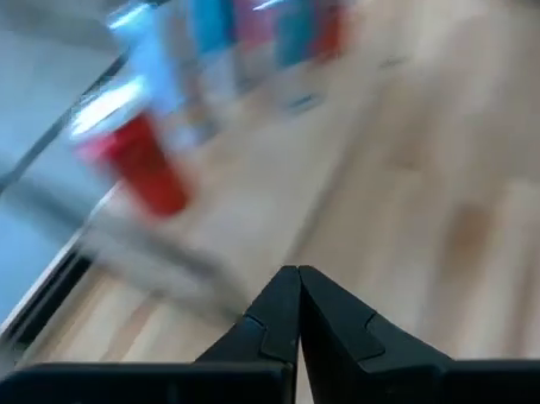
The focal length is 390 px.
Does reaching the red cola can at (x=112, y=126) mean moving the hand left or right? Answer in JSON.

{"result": "left"}

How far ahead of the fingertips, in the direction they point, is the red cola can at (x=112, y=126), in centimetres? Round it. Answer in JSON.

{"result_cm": 18}

